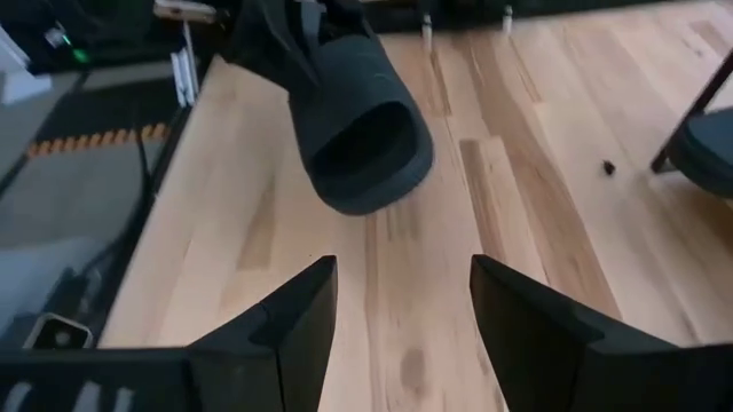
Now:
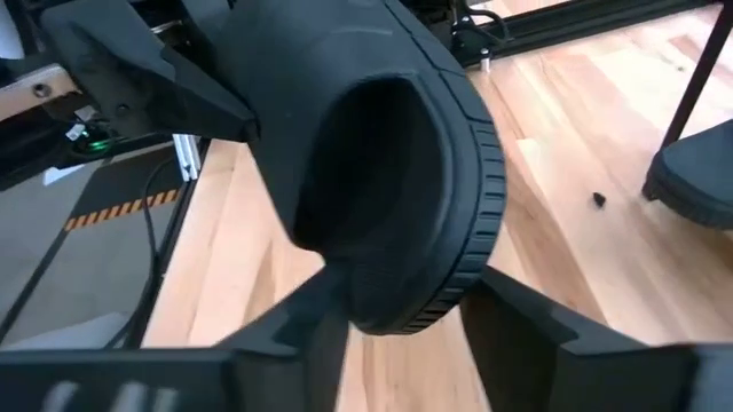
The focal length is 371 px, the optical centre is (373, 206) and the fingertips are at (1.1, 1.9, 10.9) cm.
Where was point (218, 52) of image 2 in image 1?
out of view
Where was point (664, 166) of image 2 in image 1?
[692, 138]
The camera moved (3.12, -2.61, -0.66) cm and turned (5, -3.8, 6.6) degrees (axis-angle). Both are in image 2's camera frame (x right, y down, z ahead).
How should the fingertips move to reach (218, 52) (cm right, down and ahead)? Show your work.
Match in image 1: out of view, so can't triangulate
Estimated depth ≈ 12.5 cm
Right of the camera = (x - centre x) · depth / focal length = (218 - 373) · 12.5 / 371 = -5.2 cm
Down from the camera = (y - centre y) · depth / focal length = (52 - 206) · 12.5 / 371 = -5.2 cm
From the fingertips = (right, down, depth) - fingertips = (-5.2, -5.2, 12.5) - (1.1, 1.9, 10.9) = (-6.3, -7.1, 1.6) cm
Would closing now pinch that exact spot? no
